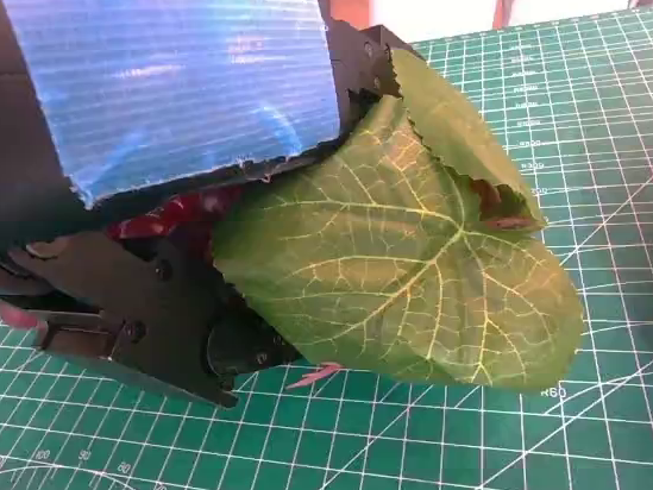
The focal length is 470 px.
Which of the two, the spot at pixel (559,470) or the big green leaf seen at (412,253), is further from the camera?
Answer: the spot at pixel (559,470)
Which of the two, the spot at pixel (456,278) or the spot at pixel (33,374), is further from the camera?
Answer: the spot at pixel (33,374)
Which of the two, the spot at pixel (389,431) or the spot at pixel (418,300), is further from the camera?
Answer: the spot at pixel (389,431)
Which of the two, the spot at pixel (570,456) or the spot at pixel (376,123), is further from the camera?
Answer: the spot at pixel (570,456)
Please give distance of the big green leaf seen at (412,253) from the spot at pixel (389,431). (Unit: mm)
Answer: 64 millimeters
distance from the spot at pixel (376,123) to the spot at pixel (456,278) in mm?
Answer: 32 millimeters
